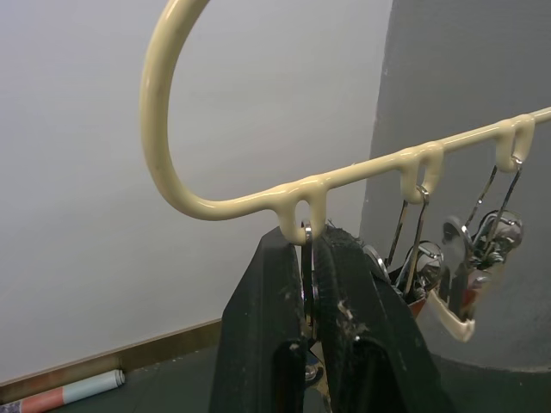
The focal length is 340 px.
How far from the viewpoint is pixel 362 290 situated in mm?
68

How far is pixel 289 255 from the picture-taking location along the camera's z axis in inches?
3.17

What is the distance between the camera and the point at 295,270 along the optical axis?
0.251ft

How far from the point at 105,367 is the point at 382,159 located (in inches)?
42.51

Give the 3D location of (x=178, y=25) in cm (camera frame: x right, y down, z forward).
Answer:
(-1.7, -3.2, 6.1)

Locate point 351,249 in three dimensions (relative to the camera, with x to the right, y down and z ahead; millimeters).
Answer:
(18, 11, 79)

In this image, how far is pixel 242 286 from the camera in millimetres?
73

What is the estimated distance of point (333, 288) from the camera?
0.069 meters

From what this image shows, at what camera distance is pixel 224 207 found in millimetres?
83

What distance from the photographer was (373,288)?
69mm

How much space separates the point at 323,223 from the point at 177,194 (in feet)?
0.123

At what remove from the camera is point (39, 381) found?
0.877 metres

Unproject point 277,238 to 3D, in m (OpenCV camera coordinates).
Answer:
(0.001, 0.009, 0.087)

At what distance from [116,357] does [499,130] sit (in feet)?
3.496

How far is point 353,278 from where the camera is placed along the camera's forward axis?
7.0cm

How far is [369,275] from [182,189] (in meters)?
0.044

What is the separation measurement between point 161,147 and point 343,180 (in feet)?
0.162

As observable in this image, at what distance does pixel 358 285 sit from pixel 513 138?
91mm
